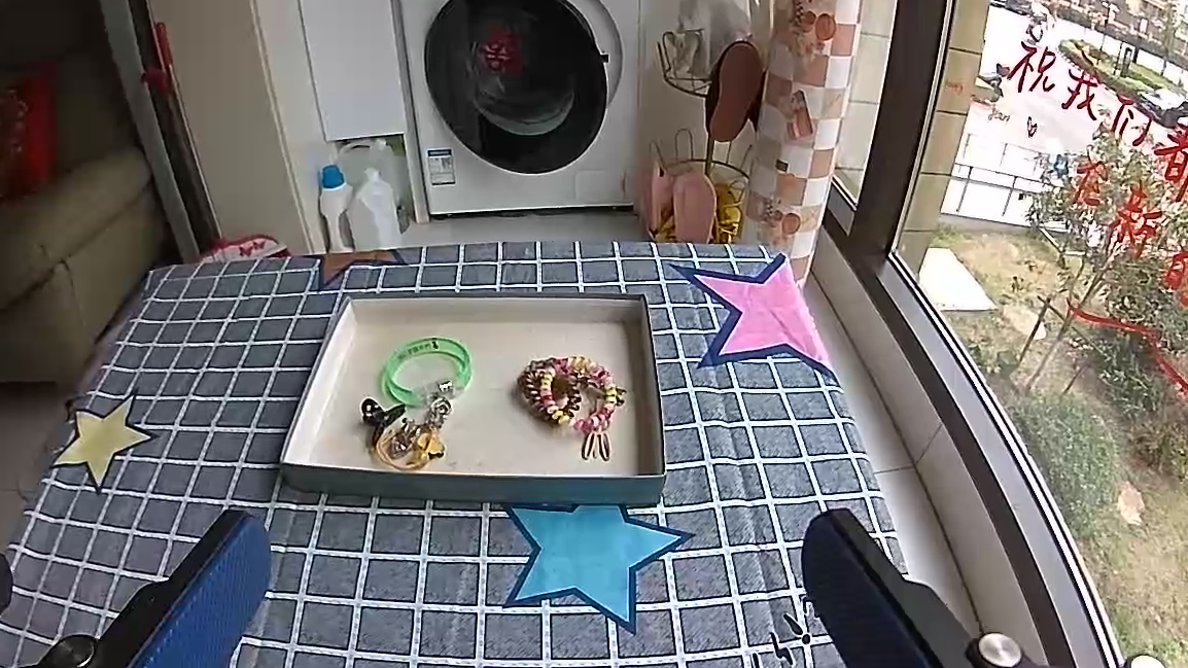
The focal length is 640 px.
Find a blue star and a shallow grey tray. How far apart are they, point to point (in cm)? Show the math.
Blue star: at (588, 551), depth ~ 42.9 cm
Shallow grey tray: at (501, 453), depth ~ 49.4 cm
Offset across the image ~ 8.7 cm
Depth offset = 49.4 - 42.9 = 6.5 cm
Total distance = sqrt(offset across the image**2 + depth offset**2) = sqrt(8.7**2 + 6.5**2) = 10.9 cm
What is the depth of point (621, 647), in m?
0.37
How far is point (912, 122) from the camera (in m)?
1.08
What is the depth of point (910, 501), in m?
1.04
